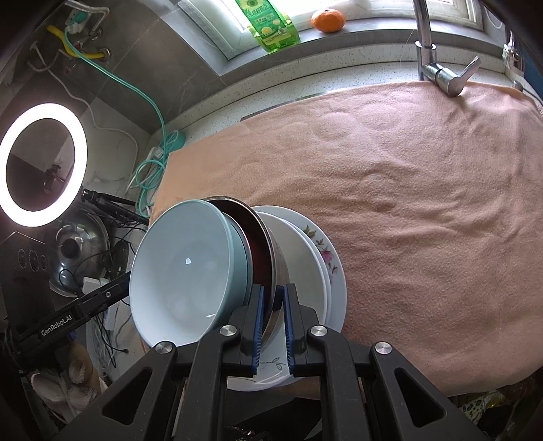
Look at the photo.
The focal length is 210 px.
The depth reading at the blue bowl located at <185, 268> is 156 millimeters.
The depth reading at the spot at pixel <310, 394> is 176 millimeters.
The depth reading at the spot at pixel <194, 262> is 153 millimeters.
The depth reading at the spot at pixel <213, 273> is 145 millimeters.
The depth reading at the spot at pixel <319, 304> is 157 millimeters.
